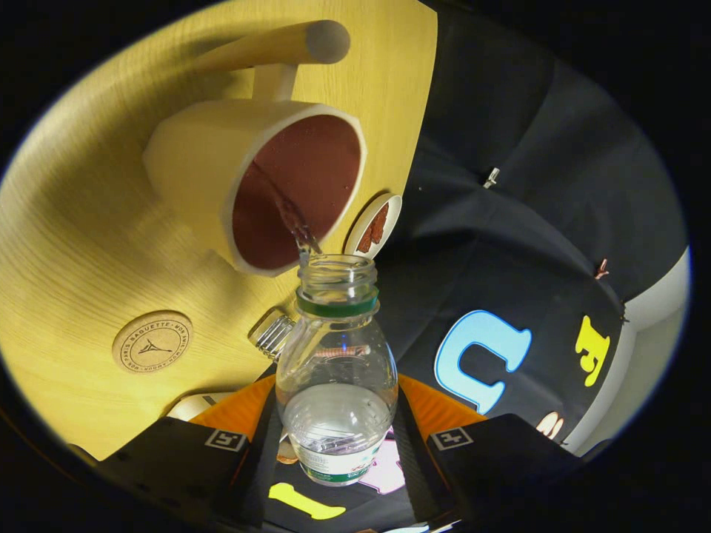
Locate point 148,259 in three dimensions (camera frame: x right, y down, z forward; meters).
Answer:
(-0.147, -0.008, 0.126)

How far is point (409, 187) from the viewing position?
91.7 cm

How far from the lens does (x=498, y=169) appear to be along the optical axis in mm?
758

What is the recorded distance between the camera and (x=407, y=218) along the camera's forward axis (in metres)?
0.850

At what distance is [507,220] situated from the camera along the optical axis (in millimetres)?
822

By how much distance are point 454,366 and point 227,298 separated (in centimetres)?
60.3

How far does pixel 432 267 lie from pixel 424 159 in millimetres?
534

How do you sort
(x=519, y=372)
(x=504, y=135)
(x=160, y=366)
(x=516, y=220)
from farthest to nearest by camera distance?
(x=516, y=220), (x=504, y=135), (x=519, y=372), (x=160, y=366)

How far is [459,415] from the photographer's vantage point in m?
0.079

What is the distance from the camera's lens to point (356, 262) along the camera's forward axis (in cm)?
9.6

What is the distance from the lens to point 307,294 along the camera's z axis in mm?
93

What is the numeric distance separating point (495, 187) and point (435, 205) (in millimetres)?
285

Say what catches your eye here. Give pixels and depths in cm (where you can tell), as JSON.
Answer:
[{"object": "coaster", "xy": [373, 226], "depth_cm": 51.7}, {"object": "bottle", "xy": [336, 356], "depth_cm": 9.3}, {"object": "cup", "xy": [261, 181]}]

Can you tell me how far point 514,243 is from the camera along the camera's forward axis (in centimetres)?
80.9

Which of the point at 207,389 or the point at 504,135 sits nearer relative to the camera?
the point at 207,389

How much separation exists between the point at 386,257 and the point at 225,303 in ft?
1.871

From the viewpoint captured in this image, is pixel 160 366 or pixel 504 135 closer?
pixel 160 366

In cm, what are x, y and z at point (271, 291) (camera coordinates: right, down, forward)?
(-12.5, 4.2, 34.4)
